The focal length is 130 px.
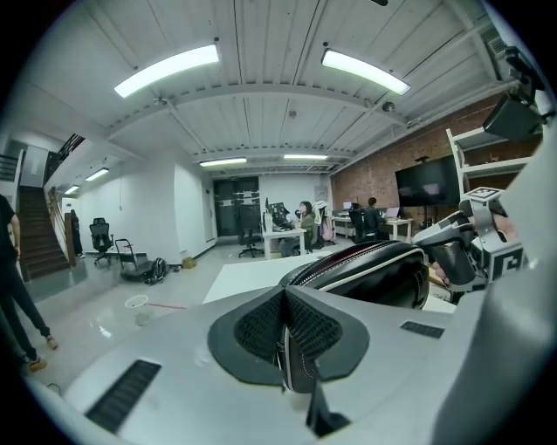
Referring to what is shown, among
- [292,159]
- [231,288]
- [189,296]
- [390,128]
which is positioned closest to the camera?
[231,288]

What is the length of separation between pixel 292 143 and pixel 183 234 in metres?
3.579

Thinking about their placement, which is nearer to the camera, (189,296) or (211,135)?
(189,296)

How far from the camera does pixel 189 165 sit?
3067mm

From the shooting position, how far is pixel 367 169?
3205 millimetres

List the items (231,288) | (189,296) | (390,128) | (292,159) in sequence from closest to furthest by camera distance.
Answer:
(231,288)
(189,296)
(390,128)
(292,159)

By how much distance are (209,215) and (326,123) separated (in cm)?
435.7

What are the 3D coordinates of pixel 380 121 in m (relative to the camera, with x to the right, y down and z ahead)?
(2.159, -2.164, 1.948)

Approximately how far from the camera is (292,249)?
2253mm

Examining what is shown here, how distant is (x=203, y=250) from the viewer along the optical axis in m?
3.597

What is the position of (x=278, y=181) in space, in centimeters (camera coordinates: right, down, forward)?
(1.4, -149.2, 470.2)

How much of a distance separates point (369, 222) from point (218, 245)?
4.623 m

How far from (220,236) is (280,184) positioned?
9.509 ft

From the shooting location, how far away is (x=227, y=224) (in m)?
4.589

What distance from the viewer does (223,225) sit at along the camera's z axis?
15.014 ft

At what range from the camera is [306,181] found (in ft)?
15.826

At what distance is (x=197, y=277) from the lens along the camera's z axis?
211.4cm

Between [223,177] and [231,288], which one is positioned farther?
[223,177]

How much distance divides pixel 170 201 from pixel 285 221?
2.600 metres

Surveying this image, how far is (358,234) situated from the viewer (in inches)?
93.65

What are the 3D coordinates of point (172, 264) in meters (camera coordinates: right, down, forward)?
(-2.428, 0.969, 2.476)

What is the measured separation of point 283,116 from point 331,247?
3.366m

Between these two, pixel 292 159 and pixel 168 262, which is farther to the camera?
pixel 292 159
